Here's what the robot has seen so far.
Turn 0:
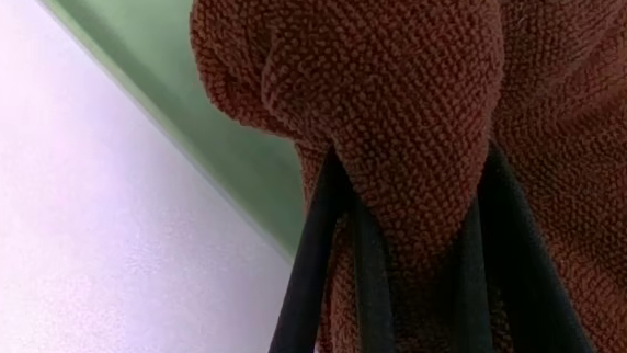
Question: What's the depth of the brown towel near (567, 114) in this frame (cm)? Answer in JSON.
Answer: {"answer_cm": 12.4}

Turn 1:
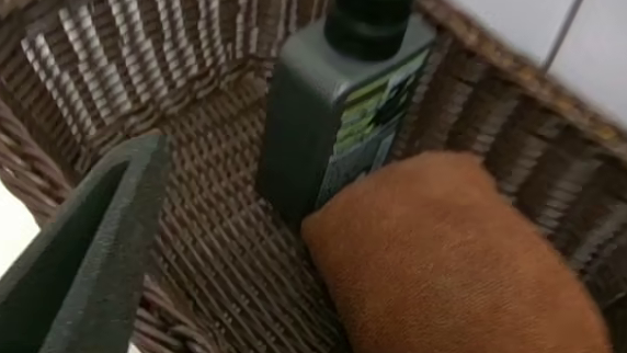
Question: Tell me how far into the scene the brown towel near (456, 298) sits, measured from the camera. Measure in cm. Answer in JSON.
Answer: {"answer_cm": 25.3}

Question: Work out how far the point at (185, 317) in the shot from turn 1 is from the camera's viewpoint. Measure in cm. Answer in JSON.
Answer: {"answer_cm": 22.0}

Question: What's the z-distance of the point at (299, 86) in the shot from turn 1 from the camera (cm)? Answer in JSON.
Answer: {"answer_cm": 27.8}

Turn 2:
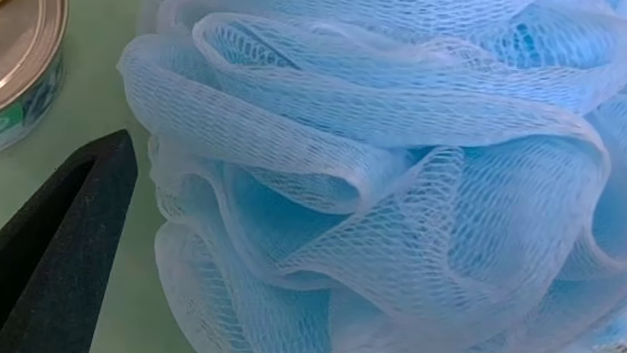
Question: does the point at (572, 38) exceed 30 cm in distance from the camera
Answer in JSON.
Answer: {"answer": false}

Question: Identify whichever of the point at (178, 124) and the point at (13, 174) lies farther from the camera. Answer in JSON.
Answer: {"answer": "point at (13, 174)"}

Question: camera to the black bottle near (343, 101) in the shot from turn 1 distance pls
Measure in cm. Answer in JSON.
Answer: {"answer_cm": 27.1}

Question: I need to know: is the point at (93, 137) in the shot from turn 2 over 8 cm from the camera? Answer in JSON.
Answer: {"answer": true}

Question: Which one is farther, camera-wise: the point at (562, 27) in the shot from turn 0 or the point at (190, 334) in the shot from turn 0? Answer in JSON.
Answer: {"answer": "point at (190, 334) in the shot from turn 0"}

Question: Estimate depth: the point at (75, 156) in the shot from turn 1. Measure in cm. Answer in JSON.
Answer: {"answer_cm": 34.9}

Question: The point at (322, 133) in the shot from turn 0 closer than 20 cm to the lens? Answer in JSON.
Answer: {"answer": true}

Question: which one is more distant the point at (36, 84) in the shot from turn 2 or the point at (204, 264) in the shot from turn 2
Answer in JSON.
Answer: {"answer": "point at (36, 84) in the shot from turn 2"}

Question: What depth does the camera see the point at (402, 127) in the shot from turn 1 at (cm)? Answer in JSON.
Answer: {"answer_cm": 35.6}

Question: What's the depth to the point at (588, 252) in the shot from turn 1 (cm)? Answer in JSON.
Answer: {"answer_cm": 30.5}

